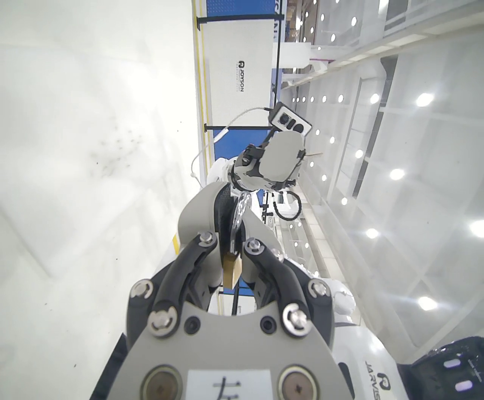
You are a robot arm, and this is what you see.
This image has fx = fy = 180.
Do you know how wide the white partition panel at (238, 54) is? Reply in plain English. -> The white partition panel at (238, 54) is approximately 90.5 centimeters in width.
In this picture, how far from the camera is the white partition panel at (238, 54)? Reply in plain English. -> Along the camera's viewing axis, the white partition panel at (238, 54) is 241.5 centimeters out.
